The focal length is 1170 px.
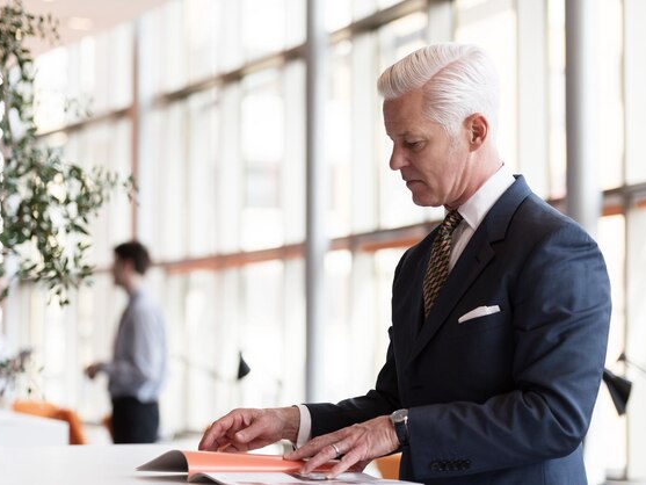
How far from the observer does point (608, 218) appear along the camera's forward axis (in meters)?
6.25

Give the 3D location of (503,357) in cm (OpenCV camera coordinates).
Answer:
(30, 19, 197)

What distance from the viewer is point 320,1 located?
8821mm

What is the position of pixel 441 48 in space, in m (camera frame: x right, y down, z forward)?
(0.21, -0.34, 2.06)

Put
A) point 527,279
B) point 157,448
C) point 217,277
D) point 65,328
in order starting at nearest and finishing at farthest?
point 527,279
point 157,448
point 217,277
point 65,328

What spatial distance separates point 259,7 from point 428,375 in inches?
320

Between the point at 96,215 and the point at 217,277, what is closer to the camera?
the point at 96,215

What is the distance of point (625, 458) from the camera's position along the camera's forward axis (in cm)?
607

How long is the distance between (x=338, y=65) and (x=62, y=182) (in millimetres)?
4490

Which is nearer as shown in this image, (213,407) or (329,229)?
(329,229)

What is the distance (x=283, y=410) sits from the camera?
7.20ft

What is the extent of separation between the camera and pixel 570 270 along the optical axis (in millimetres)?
1919

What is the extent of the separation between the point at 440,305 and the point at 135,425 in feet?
17.9

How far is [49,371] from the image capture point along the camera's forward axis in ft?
44.1

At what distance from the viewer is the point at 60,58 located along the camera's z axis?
1370 centimetres

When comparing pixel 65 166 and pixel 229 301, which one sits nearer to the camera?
pixel 65 166

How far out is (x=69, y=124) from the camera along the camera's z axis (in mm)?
13478

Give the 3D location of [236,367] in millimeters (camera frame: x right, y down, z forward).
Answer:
(-745, 1068, 10008)

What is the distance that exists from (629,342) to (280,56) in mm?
4374

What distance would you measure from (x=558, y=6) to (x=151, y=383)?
3310mm

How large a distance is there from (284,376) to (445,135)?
7.28 metres

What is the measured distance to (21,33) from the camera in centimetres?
465

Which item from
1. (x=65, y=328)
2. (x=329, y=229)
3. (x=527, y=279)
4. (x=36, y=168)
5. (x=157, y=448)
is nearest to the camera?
(x=527, y=279)
